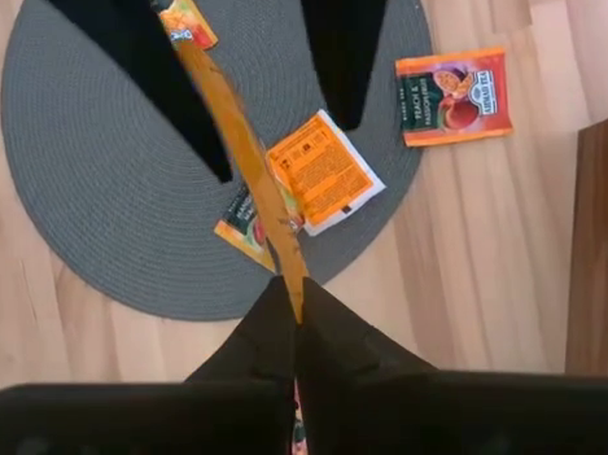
In this photo, the way the orange tea packet at (451, 84) must go, left or right, to reach the yellow packet at (315, 161) is left.
The vertical direction in the picture that takes the orange tea packet at (451, 84) to the yellow packet at (315, 161) is down.
